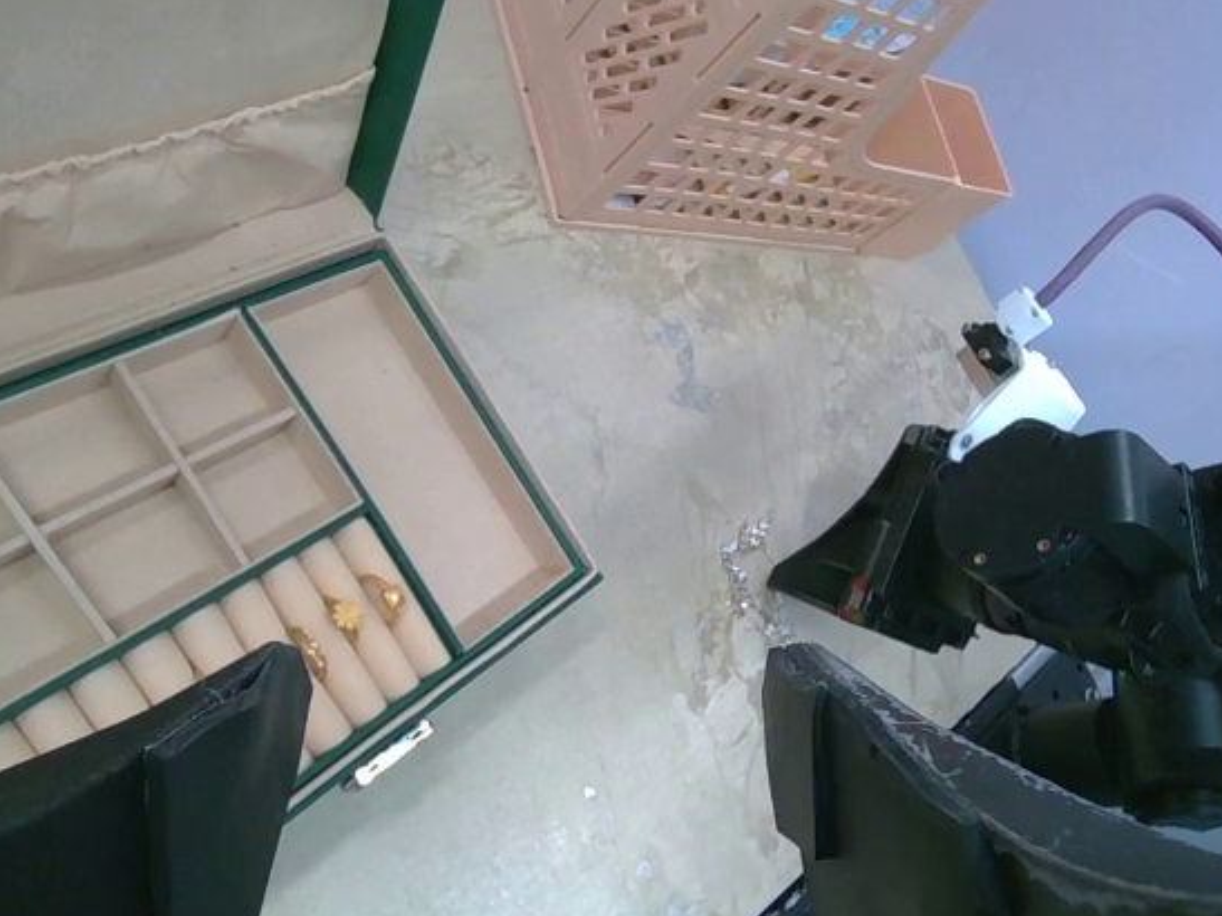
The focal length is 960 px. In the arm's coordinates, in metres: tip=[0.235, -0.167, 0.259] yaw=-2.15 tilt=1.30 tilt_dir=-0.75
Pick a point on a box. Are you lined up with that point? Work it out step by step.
Box: at (72, 403)
Spot straight below the gripper: (203, 814)
Offset right in the picture ≈ -0.072 m
Offset up in the picture ≈ 0.120 m
Picture right, in the arm's axes = (cos(yaw), sin(yaw)) = (cos(-2.15), sin(-2.15)) = (-0.547, -0.837)
Picture up, in the arm's axes = (-sin(yaw), cos(yaw)) = (0.837, -0.547)
Move = offset right * picture right + offset up * picture up = -0.072 * (-0.547, -0.837) + 0.120 * (0.837, -0.547) = (0.140, -0.005) m
New position = tip + move = (0.235, -0.167) + (0.140, -0.005) = (0.375, -0.172) m
Length of the move = sqrt(0.140^2 + (-0.005)^2) = 0.140 m
Lined up (within 0.02 m)? 0.140 >= 0.02, so no
